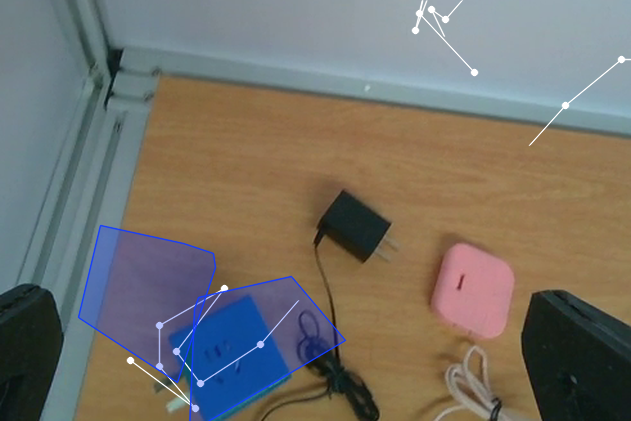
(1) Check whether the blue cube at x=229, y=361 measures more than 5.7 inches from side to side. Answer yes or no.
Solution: no
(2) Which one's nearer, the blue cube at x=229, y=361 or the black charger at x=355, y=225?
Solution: the blue cube
